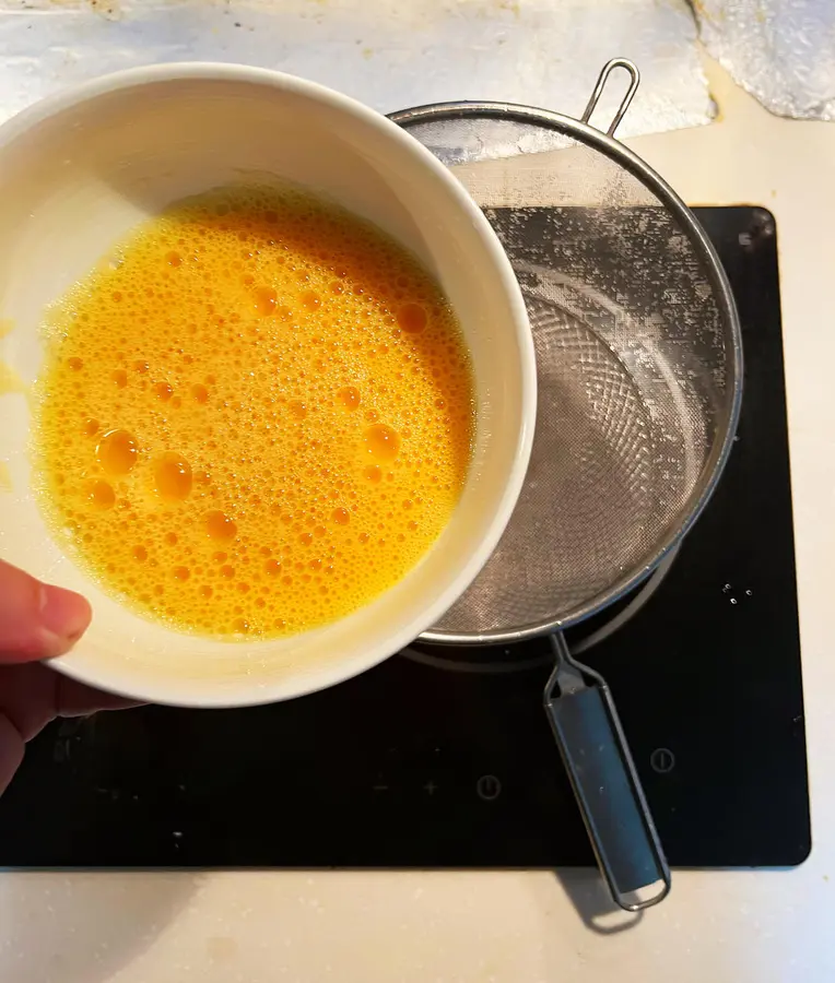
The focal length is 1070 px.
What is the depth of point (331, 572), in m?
0.28
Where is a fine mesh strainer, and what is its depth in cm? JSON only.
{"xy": [596, 413], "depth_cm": 39.5}
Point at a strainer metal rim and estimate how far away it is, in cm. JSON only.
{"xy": [721, 303], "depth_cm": 38.2}
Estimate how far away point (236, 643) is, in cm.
27.6
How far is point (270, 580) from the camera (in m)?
0.28
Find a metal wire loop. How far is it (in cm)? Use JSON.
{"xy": [602, 86], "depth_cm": 40.3}
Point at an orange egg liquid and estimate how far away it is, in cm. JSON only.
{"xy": [251, 415], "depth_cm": 28.7}
